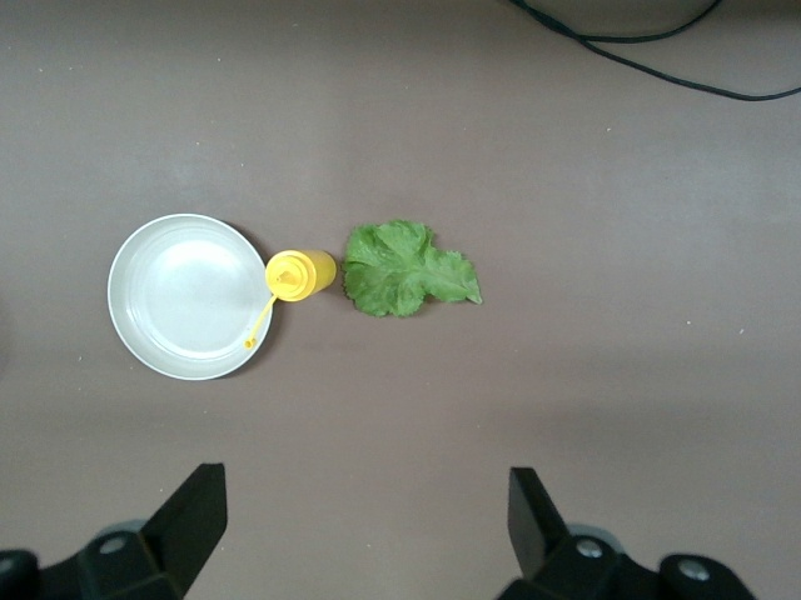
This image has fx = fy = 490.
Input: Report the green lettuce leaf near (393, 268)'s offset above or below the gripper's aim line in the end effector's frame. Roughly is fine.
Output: up: 5 centimeters
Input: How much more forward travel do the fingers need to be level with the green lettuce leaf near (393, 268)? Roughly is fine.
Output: 40 centimeters
